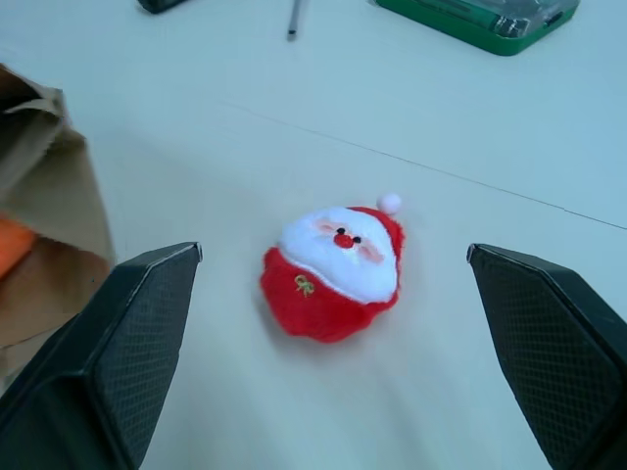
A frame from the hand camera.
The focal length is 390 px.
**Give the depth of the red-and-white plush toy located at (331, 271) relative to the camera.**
I'd estimate 18.0 centimetres.

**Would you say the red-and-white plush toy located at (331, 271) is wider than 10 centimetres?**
no

